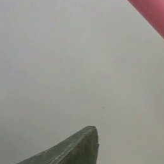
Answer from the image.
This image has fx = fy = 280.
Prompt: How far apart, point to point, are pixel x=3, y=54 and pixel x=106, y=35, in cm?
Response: about 15.4 centimetres

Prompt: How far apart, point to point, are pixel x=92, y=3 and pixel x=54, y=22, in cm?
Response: about 6.3 centimetres

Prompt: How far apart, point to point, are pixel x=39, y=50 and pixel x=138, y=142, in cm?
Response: about 23.4 centimetres

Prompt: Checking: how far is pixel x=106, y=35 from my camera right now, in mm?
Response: about 441 millimetres

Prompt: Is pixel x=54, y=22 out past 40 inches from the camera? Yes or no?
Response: no

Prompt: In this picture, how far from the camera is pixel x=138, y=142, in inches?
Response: about 20.1 inches

